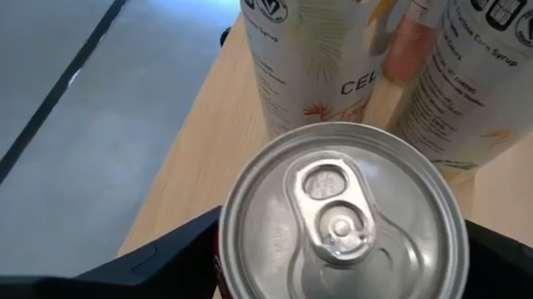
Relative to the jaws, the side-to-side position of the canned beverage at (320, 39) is 2 mm left.
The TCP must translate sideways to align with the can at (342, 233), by 1 mm right.
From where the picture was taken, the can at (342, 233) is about 66 mm away.
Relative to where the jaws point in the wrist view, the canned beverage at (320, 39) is 61 mm up.
